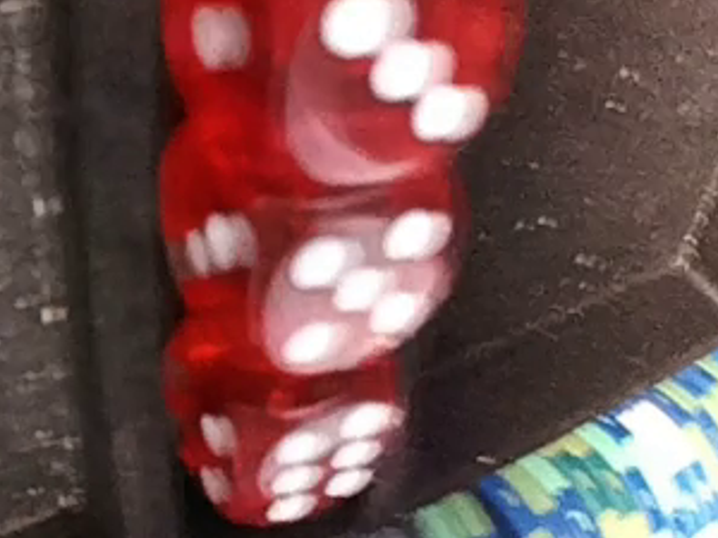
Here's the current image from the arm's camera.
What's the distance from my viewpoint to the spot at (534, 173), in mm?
87 millimetres

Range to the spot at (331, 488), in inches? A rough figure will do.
3 inches

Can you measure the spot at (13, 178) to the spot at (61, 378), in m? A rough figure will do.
0.02 metres

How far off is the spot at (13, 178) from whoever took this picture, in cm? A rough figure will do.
5 centimetres

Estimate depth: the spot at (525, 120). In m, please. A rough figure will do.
0.08 metres

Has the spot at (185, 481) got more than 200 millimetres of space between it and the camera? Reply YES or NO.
NO

